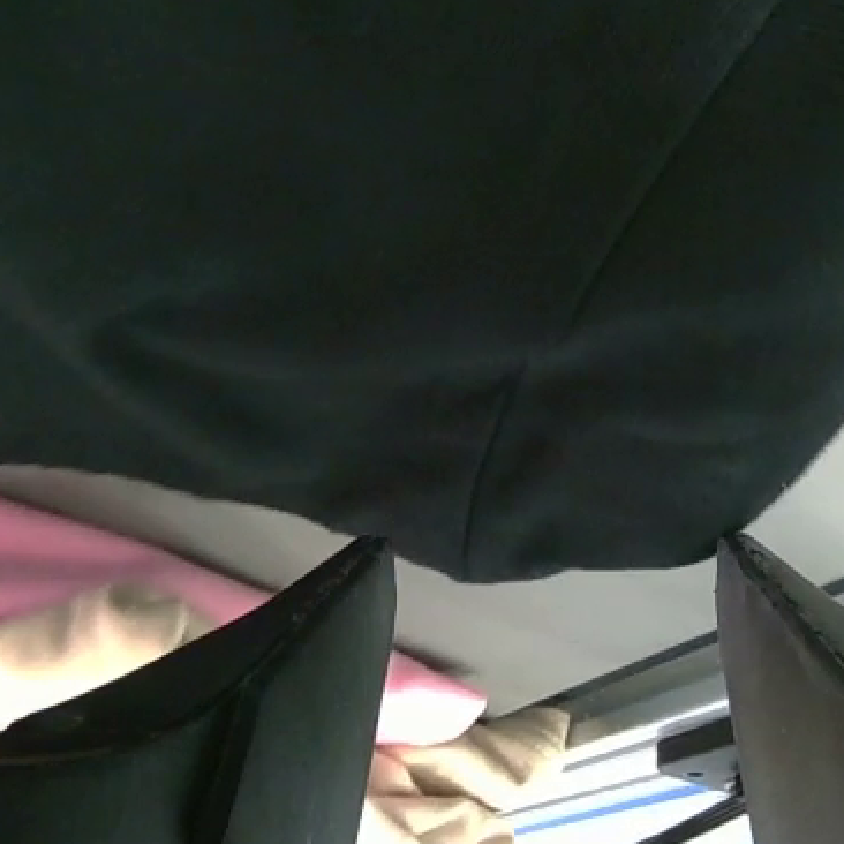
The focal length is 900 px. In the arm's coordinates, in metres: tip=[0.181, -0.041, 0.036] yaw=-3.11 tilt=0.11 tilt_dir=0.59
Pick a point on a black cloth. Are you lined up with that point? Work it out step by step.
Black cloth: pixel (395, 211)
Where the gripper would land: (554, 518)
Gap right in the picture: about -0.020 m
Gap up in the picture: about 0.059 m
Picture right, in the arm's axes = (cos(yaw), sin(yaw)) = (cos(-3.11), sin(-3.11)) = (-1.000, -0.032)
Picture up, in the arm's axes = (-sin(yaw), cos(yaw)) = (0.032, -1.000)
Move = gap right * picture right + gap up * picture up = -0.020 * (-1.000, -0.032) + 0.059 * (0.032, -1.000) = (0.022, -0.058) m
Target = tip + move = (0.181, -0.041) + (0.022, -0.058) = (0.203, -0.099) m
Distance to move = sqrt(0.022^2 + (-0.058)^2) = 0.062 m
Lined up (within 0.02 m)? 0.062 >= 0.02, so no
